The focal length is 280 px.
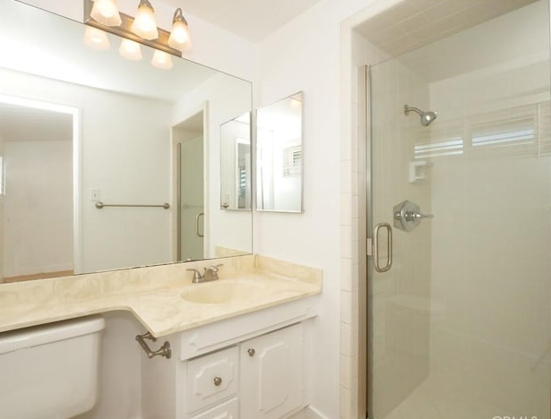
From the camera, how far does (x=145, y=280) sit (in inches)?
58.4

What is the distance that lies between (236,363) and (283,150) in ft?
3.76

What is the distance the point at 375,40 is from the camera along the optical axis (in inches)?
57.8

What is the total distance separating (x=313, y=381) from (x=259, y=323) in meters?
0.56

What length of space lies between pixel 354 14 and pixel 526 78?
0.77m

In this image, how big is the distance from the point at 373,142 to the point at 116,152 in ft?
4.30

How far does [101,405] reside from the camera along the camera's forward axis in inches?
55.5

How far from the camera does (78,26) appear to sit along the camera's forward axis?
1.31 metres

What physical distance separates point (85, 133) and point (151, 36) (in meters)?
0.57

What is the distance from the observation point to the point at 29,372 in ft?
3.40

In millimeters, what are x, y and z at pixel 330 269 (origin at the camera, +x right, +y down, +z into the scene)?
(284, 310, 1471)

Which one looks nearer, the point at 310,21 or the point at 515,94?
the point at 515,94

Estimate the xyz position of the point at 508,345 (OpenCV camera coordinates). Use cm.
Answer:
(108, 63, 130)

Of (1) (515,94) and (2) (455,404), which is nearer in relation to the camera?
(1) (515,94)

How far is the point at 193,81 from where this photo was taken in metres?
1.65

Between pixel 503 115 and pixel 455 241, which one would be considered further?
pixel 455 241

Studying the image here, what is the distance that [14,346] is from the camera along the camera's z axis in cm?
100

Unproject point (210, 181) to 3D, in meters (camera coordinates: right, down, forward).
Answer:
(-0.40, -0.18, 1.79)

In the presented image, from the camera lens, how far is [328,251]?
4.84 ft

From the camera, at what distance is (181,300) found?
4.34ft

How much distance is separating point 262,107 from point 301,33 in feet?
1.53
